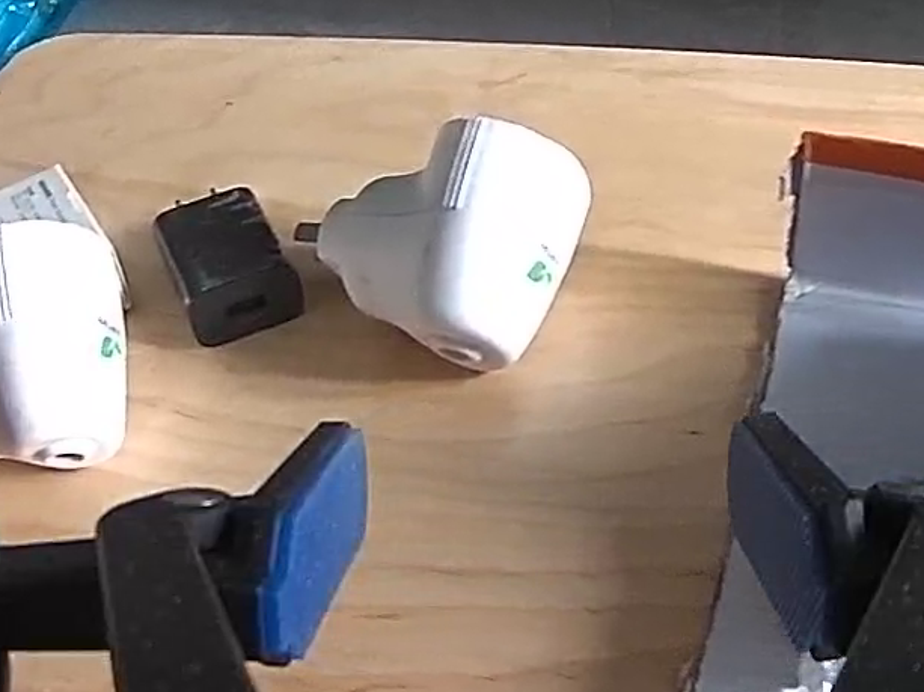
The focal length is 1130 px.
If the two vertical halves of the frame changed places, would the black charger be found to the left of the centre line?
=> No.
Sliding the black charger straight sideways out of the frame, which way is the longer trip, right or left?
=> Right.
